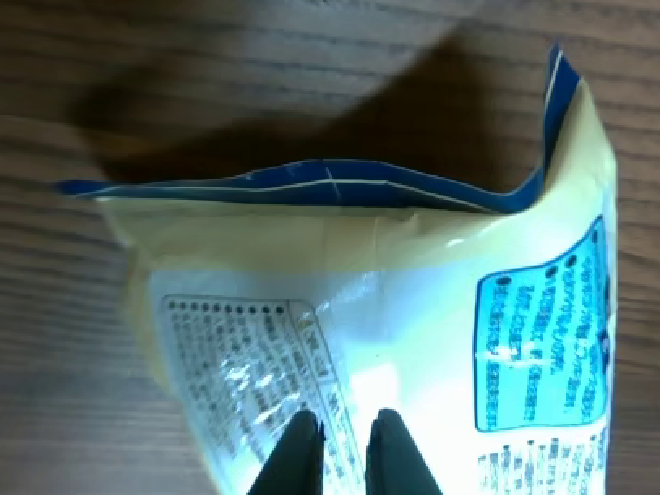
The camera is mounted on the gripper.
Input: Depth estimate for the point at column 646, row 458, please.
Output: Close to 9.2in.
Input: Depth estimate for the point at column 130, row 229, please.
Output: Close to 5.1in.
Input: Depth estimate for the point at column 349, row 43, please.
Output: Close to 5.0in.
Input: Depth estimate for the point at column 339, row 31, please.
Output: Close to 4.9in.
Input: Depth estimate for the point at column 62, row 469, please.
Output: Close to 6.7in.
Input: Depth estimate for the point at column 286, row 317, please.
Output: Close to 4.3in.
